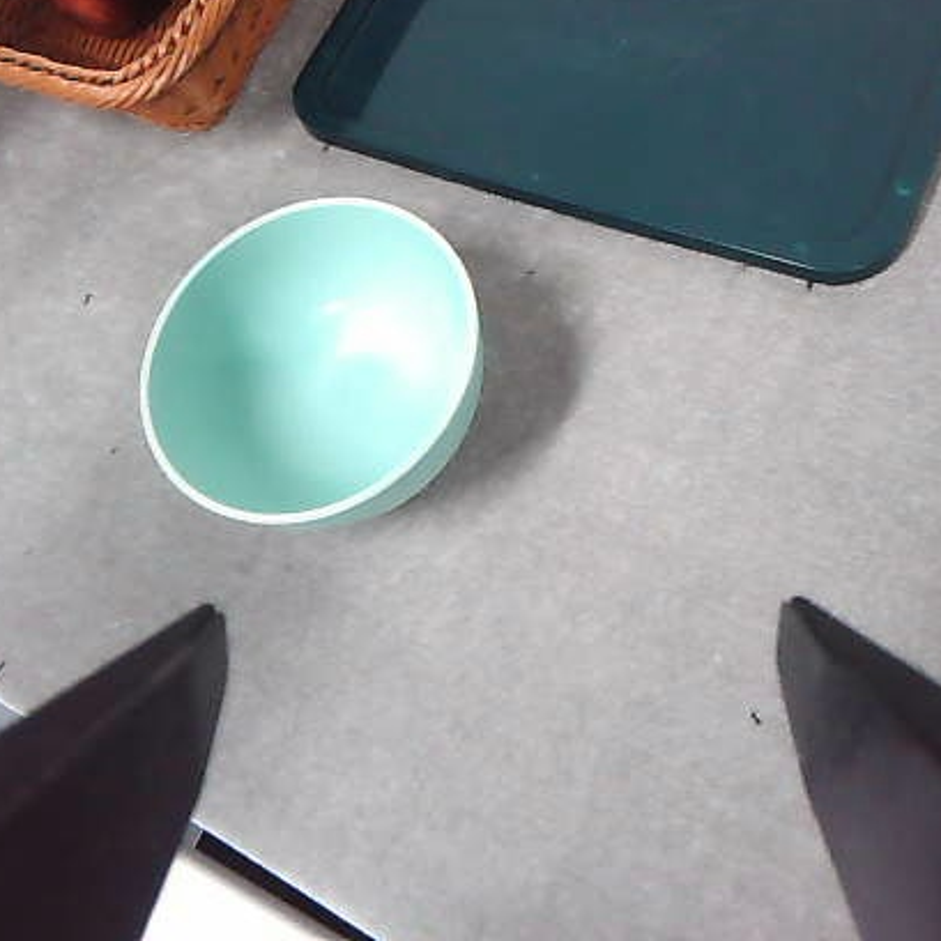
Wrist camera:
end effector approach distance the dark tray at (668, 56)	0.335 m
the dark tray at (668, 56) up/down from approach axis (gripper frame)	0.044 m up
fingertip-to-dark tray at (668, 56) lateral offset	0.067 m to the right
